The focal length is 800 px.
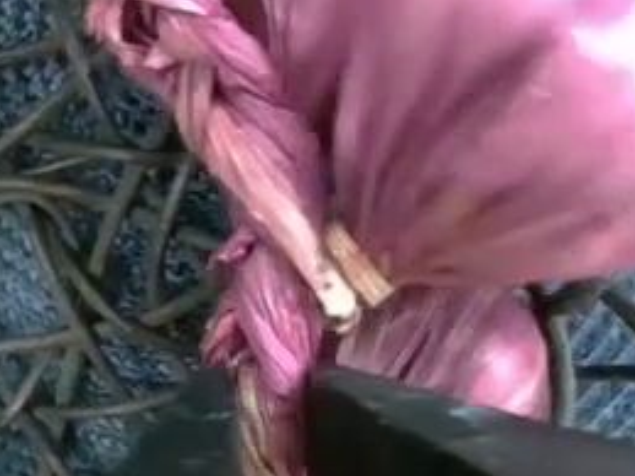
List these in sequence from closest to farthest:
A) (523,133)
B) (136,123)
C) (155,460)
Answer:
(155,460)
(523,133)
(136,123)

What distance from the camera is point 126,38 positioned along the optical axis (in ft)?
0.339

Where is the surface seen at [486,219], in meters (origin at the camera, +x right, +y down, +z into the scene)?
(0.019, -0.002, 0.097)

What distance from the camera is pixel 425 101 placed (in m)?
0.095

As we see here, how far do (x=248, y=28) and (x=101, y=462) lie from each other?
0.394ft

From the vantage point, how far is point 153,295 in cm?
17.5

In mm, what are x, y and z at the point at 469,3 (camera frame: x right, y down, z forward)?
(16, -26, 92)

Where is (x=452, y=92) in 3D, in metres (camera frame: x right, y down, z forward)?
(0.015, -0.016, 0.094)

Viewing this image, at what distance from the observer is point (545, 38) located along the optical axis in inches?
3.57

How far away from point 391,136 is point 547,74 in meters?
0.018

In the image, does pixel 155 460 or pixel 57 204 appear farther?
pixel 57 204

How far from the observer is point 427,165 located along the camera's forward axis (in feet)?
0.317

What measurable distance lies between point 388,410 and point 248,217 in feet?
0.107

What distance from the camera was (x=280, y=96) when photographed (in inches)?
4.00

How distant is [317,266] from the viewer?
0.100m

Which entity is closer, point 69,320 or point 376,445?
point 376,445

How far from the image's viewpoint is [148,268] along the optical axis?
17.4 centimetres

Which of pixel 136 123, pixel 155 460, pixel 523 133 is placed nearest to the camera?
pixel 155 460

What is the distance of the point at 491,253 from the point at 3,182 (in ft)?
0.388

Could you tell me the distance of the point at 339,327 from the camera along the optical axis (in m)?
0.103

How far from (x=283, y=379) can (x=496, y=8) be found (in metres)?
0.050

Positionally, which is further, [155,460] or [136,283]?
[136,283]

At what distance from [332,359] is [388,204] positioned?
0.022 meters
